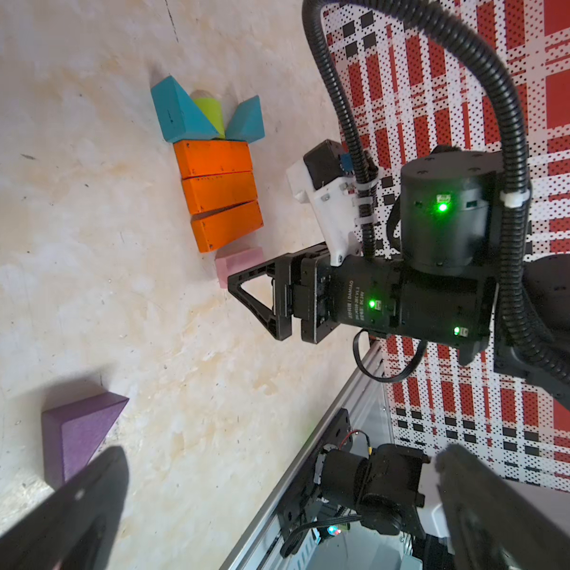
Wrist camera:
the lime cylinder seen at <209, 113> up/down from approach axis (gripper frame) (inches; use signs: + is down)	-3.3
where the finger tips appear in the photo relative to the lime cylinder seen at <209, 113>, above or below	below
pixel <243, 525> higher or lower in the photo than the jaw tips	lower
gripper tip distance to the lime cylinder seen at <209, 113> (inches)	11.3
